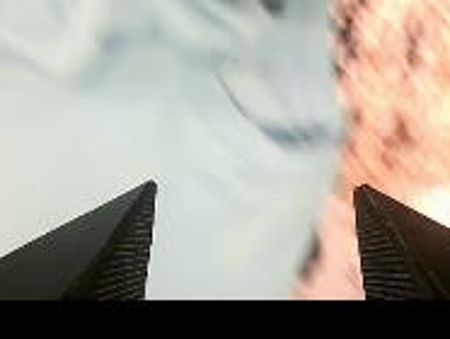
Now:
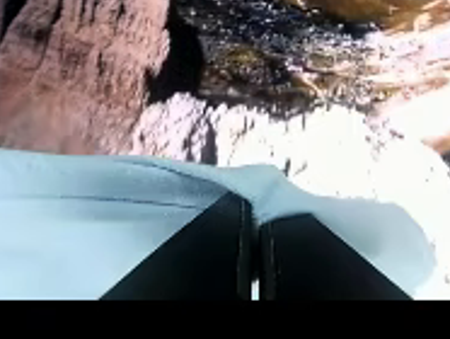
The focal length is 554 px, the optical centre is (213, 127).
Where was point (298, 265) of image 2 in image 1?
on the gripper
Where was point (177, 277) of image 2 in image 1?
on the gripper
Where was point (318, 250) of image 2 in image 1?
on the gripper
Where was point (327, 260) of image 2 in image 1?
on the gripper
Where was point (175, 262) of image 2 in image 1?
on the gripper
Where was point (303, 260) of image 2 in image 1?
on the gripper
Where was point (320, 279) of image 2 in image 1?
on the gripper
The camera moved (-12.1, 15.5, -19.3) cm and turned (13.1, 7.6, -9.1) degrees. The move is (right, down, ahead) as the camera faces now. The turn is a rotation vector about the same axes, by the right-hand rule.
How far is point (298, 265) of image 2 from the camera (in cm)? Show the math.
In image 1: it moves with the camera, so can't triangulate
Depth: about 11.9 cm
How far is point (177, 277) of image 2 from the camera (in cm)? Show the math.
In image 1: it moves with the camera, so can't triangulate
Depth: about 11.0 cm
